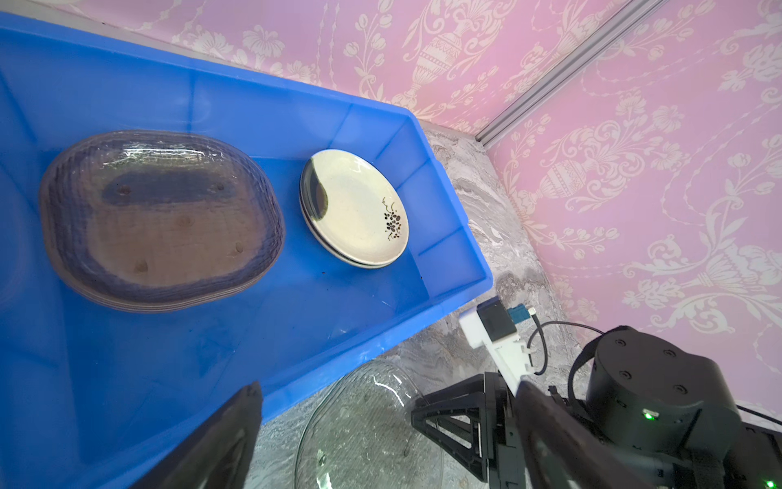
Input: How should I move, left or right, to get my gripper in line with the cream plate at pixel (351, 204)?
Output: Left.
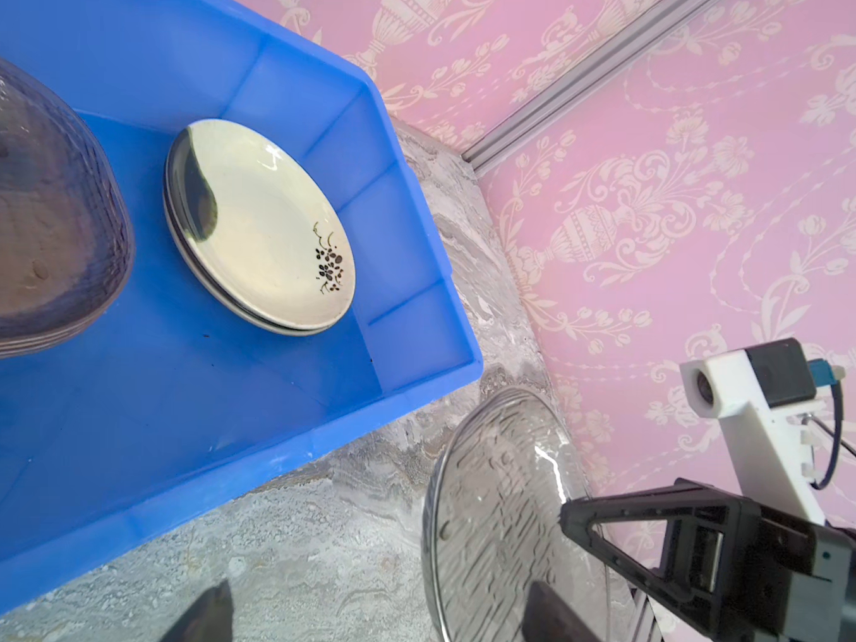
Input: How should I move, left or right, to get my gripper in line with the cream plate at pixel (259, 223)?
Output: Left.
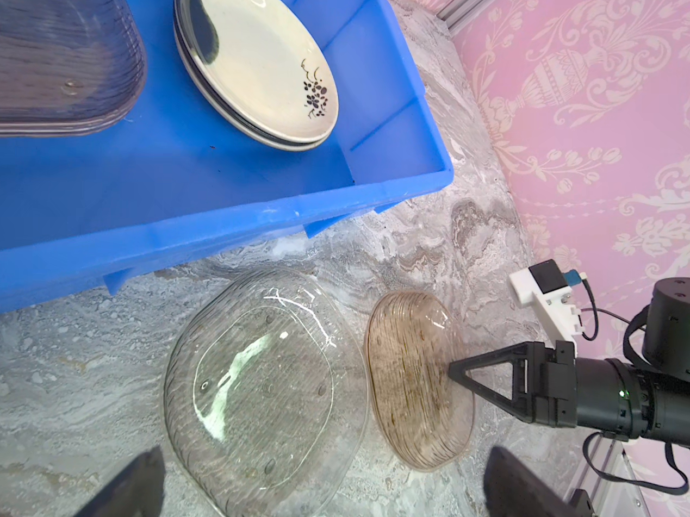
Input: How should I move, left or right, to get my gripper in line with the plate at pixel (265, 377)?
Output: Left.
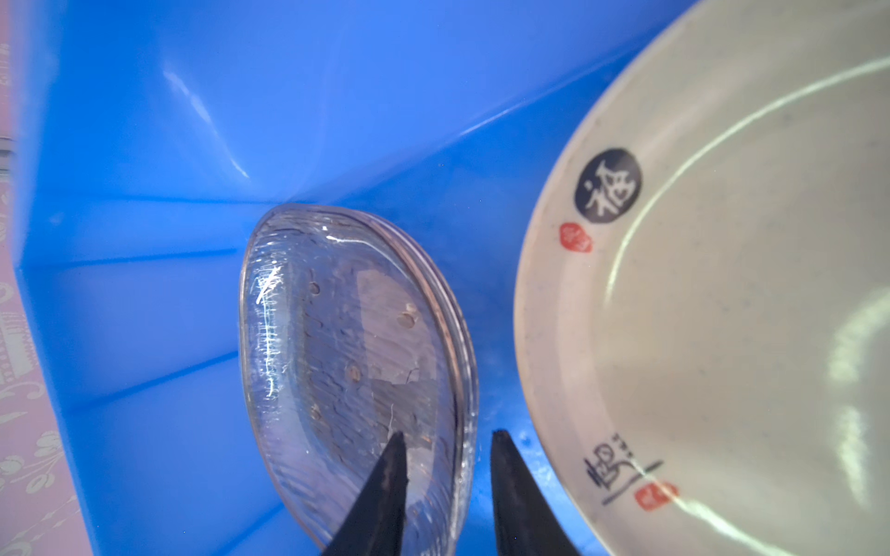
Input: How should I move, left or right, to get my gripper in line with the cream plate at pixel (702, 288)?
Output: Right.
